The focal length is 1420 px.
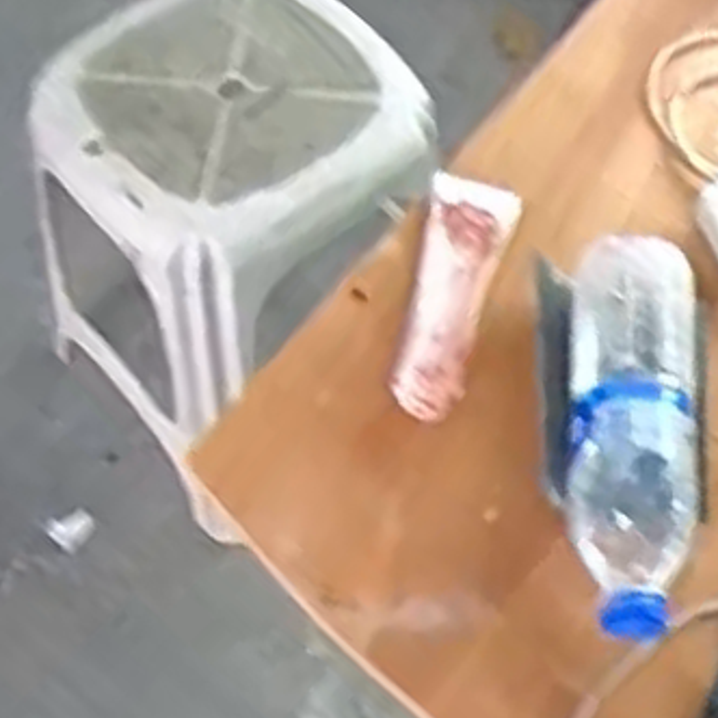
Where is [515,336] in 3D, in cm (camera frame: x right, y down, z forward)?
(8.6, -1.2, 77.0)

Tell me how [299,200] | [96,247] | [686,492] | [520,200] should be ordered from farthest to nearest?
[96,247]
[299,200]
[520,200]
[686,492]

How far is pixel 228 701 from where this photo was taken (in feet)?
4.65

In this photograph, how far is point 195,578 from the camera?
1.45 metres

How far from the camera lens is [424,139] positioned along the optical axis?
1227mm

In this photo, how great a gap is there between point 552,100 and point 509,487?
26.6 cm

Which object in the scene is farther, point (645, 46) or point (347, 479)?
point (645, 46)

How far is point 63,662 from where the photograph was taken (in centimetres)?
147.4

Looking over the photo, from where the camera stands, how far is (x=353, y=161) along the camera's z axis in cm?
119.9

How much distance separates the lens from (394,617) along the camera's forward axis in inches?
26.79

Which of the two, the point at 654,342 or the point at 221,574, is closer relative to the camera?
the point at 654,342

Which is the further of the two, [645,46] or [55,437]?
[55,437]

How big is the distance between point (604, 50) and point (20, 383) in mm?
869

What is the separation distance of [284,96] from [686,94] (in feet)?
1.56

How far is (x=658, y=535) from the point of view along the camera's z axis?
2.222 ft

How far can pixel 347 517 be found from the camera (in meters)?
0.72

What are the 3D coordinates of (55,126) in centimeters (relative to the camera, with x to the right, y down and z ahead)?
(-26.4, -20.3, 124.9)

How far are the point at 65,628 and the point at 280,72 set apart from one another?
1.986ft

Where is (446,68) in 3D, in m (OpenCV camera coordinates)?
(0.118, -0.391, 1.886)

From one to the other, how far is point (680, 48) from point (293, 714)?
2.603 feet

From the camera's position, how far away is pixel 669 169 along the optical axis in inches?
33.16

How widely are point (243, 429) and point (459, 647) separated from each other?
156 mm

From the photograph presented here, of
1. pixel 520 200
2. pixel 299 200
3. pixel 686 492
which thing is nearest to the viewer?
pixel 686 492
